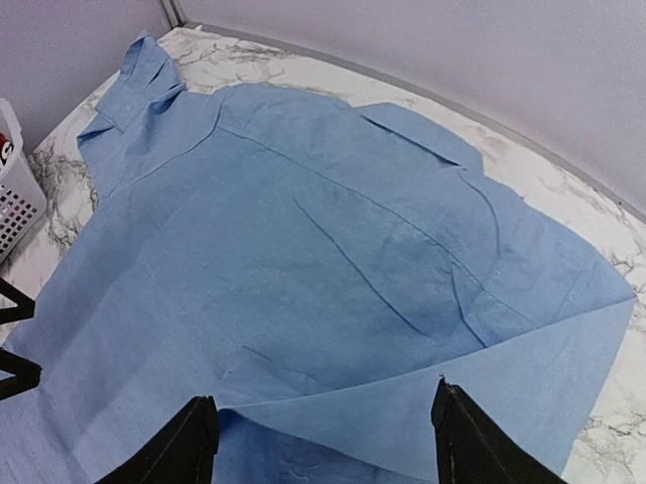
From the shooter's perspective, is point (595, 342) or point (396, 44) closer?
point (595, 342)

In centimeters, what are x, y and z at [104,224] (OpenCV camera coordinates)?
(-22.8, -1.6, 33.0)

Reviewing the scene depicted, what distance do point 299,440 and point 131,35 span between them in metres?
0.717

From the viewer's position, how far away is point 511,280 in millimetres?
241

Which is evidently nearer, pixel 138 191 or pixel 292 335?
pixel 292 335

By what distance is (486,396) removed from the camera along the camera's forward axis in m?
0.204

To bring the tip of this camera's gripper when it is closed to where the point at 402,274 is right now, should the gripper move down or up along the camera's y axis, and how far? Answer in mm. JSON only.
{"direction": "up", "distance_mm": 25}

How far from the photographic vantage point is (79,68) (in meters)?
0.483

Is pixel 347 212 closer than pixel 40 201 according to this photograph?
Yes

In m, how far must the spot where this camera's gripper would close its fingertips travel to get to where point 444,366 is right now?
0.156

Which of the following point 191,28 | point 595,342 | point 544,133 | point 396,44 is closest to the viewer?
point 595,342

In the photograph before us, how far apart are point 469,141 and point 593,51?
0.544ft

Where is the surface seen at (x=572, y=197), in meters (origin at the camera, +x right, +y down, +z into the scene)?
(0.269, -0.044, 0.292)

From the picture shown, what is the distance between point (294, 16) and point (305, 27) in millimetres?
24

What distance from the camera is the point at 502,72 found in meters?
0.304

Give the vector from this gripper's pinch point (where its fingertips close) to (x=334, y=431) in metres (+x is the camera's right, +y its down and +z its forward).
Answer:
(0.012, 0.073, 0.109)

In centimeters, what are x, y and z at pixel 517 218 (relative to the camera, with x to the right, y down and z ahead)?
(16.3, -1.7, 24.7)

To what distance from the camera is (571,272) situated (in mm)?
231

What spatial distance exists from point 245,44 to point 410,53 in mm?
255

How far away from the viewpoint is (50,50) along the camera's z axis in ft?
1.373

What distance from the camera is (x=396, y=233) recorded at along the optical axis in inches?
10.10

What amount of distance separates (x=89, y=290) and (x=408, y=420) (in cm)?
31.2

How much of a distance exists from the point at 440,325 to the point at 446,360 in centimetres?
2.7

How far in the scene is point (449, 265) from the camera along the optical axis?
0.249m

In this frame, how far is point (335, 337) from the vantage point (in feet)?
0.841

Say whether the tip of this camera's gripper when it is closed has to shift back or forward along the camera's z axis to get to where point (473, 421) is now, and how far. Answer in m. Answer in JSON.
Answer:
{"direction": "back", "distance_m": 0.020}

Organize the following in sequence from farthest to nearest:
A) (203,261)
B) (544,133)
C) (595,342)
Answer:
(544,133)
(203,261)
(595,342)
